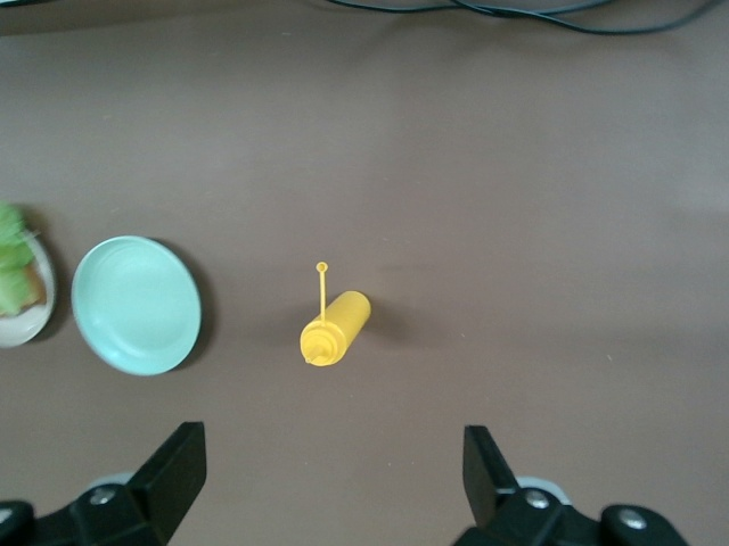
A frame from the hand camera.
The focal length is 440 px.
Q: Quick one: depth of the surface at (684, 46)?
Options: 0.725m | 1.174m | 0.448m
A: 0.448m
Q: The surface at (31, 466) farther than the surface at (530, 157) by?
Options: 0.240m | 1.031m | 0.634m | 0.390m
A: 0.240m
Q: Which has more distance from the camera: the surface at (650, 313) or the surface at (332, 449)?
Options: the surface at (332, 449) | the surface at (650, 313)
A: the surface at (332, 449)
